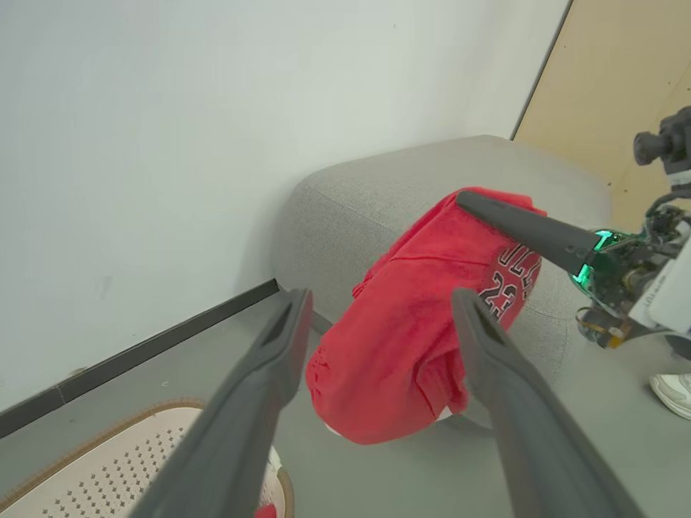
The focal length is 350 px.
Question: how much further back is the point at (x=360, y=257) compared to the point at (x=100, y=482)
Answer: Compared with the point at (x=100, y=482), the point at (x=360, y=257) is farther from the lens by 0.154 meters.

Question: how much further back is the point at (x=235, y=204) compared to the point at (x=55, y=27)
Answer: Compared with the point at (x=55, y=27), the point at (x=235, y=204) is farther from the lens by 0.295 meters.

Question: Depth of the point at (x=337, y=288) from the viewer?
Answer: The z-distance from the camera to the point at (x=337, y=288) is 0.633 meters.

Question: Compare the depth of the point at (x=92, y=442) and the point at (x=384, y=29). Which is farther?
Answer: Of the point at (x=92, y=442) and the point at (x=384, y=29), the one farther from the camera is the point at (x=384, y=29).

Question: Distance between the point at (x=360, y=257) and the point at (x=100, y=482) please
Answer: The point at (x=100, y=482) lies at a distance from the point at (x=360, y=257) of about 0.430 meters.

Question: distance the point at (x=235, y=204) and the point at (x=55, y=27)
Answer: Measured in 3D, the distance from the point at (x=235, y=204) to the point at (x=55, y=27) is 0.336 meters.

